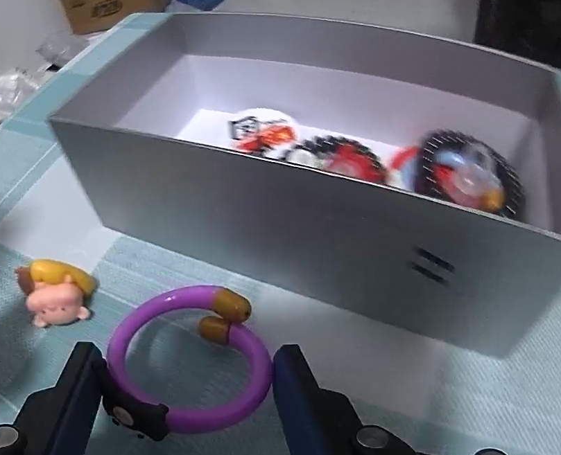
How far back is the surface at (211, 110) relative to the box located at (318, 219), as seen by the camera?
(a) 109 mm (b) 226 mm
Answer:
a
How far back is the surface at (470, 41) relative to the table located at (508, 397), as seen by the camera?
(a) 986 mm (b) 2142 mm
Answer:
a
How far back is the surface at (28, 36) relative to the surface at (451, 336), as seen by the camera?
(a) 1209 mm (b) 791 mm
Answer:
b
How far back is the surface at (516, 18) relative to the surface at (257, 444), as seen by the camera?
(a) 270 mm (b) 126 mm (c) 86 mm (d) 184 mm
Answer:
a
